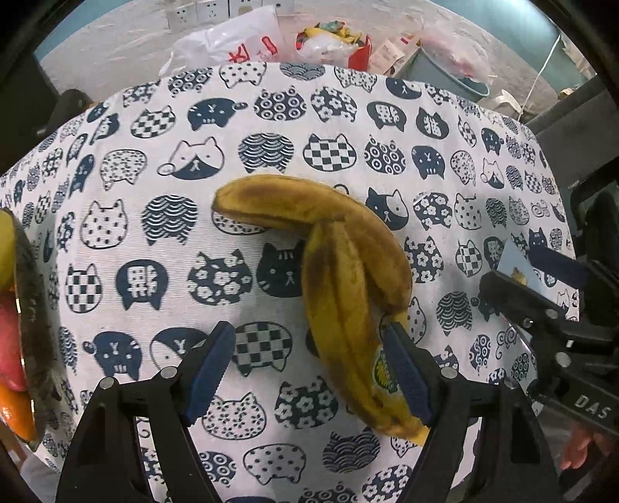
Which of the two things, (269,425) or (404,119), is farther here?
(404,119)

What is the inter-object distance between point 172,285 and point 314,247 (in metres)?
0.09

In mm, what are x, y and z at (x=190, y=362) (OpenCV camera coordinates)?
(-46, 39, 78)

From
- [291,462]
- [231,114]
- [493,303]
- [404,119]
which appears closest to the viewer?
[493,303]

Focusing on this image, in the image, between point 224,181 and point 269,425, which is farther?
point 224,181

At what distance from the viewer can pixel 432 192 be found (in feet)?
0.59

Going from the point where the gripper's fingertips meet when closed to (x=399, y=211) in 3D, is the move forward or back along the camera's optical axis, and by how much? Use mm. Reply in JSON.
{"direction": "forward", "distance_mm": 42}

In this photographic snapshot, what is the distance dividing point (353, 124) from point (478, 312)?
7.58 inches

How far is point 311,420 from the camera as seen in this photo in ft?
0.43

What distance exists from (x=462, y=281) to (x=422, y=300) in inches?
1.86

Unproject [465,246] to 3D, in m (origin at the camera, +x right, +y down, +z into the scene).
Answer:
(0.139, -0.013, 0.177)

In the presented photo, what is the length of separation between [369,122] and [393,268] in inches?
5.01

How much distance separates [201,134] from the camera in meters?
0.15

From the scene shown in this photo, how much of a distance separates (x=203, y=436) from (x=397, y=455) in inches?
5.38

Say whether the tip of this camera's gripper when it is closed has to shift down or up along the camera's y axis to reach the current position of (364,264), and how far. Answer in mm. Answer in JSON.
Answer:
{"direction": "up", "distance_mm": 33}

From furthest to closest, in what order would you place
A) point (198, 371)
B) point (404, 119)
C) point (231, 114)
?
point (404, 119)
point (231, 114)
point (198, 371)

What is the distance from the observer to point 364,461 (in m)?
0.12

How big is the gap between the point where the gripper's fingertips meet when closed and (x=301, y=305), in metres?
0.02

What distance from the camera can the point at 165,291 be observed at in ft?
0.42

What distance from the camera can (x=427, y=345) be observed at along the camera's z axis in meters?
0.16

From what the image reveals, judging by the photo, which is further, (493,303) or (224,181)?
(224,181)

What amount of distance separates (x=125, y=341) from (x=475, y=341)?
0.26m

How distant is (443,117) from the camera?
0.592 feet

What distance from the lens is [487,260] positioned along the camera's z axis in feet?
0.59

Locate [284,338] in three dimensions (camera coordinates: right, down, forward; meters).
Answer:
(-0.014, 0.048, 0.141)

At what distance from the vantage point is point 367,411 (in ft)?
0.36

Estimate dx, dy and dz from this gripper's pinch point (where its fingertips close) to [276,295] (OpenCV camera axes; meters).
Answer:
(-0.019, -0.014, 0.015)
